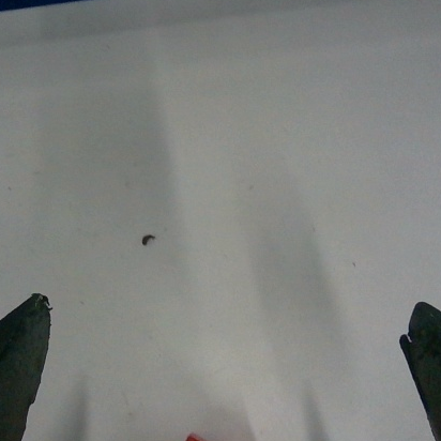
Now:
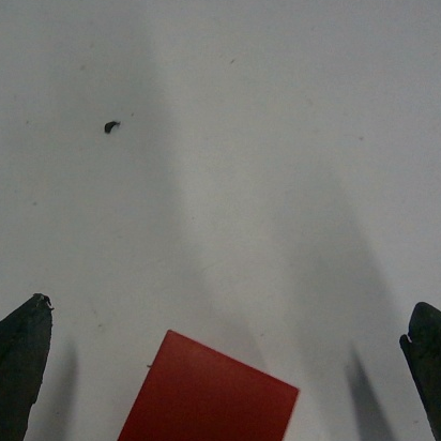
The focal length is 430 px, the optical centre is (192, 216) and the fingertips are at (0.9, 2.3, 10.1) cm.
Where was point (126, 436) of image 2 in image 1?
out of view
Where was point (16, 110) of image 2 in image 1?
[71, 218]
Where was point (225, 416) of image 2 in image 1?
out of view
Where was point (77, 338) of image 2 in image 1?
[109, 423]
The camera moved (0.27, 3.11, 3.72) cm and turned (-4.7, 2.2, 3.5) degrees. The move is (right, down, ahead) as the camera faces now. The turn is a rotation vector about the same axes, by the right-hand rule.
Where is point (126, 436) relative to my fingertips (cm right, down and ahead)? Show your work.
Same point in image 1: out of view, so can't triangulate
Depth ≈ 9.2 cm
Right of the camera = (x − centre x) × depth / focal length = (126 − 192) × 9.2 / 430 = -1.4 cm
Down from the camera = (y − centre y) × depth / focal length = (436 − 216) × 9.2 / 430 = 4.7 cm
Offset = (right, down, depth) − fingertips = (-1.4, 4.7, 9.2) − (0.9, 2.3, 10.1) = (-2.3, 2.4, -0.9) cm
Between the fingers? maybe
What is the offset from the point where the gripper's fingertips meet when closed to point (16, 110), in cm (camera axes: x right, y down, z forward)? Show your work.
Same point in image 1: (71, 218)
Lens distortion: small
With the camera's turn undone = (71, 218) rotated by (4.7, -2.2, -3.5) degrees = (52, 191)
Parallax in y = 191 − 110 = 81 px
Pixels from centre = 191 − 216 = -25 px
Depth = (focal length × move down − pixels from centre × move ahead) / parallax = (430 × 3.11 − (-25) × 3.72) / 81 = (1337.3 − (-93)) / 81 = 1430.3 / 81 = 17.7 cm
Right of the camera = (x − centre x) × depth / focal length = (16 − 192) × 17.7 / 430 = -7.2 cm
Down from the camera = (y − centre y) × depth / focal length = (110 − 216) × 17.7 / 430 = -4.4 cm
Offset = (right, down, depth) − fingertips = (-7.2, -4.4, 17.7) − (0.9, 2.3, 10.1) = (-8.1, -6.7, 7.6) cm
Between the fingers? no
